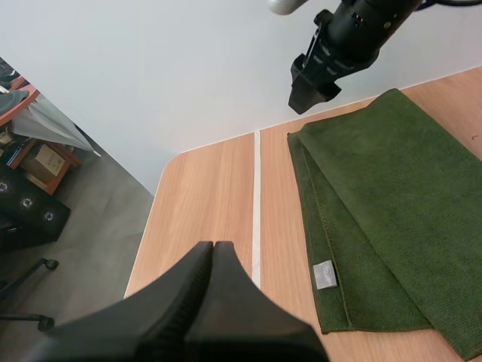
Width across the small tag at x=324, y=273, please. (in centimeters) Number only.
2.6
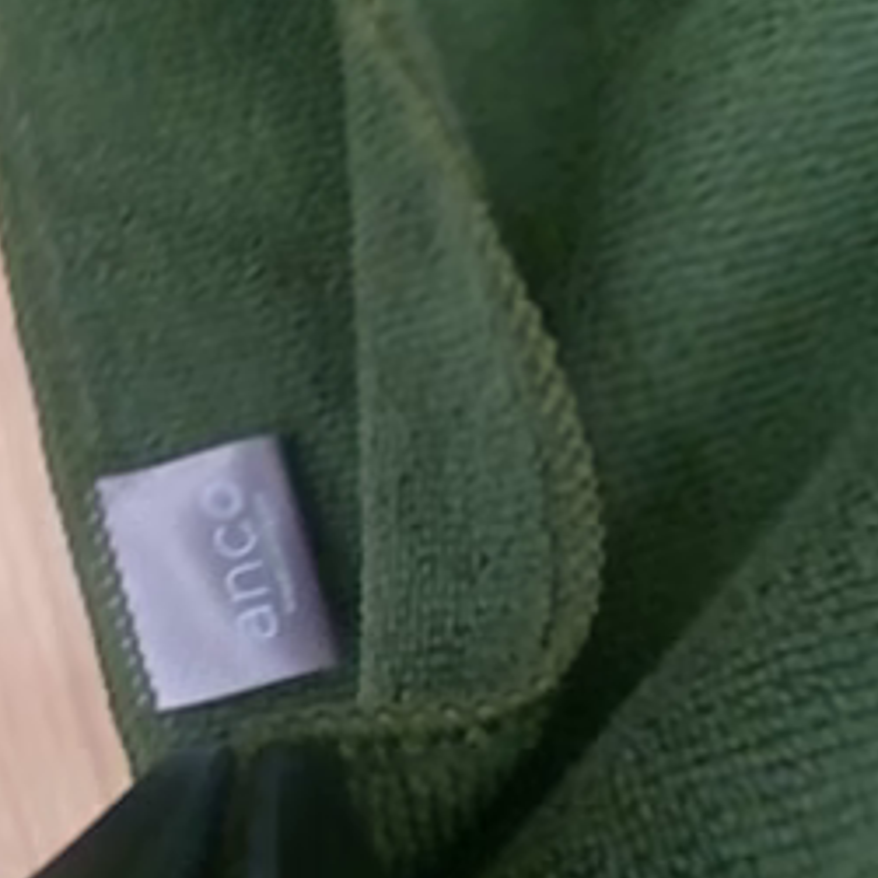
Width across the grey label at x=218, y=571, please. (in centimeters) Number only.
2.5
